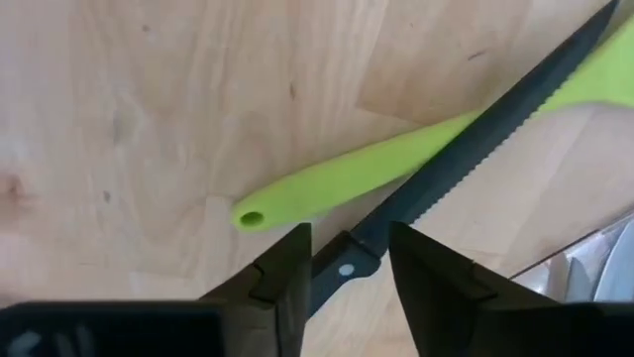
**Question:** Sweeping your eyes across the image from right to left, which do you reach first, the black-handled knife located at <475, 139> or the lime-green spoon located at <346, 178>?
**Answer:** The black-handled knife.

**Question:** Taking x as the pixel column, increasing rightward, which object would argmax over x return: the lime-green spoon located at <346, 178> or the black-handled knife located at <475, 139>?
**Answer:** The black-handled knife.

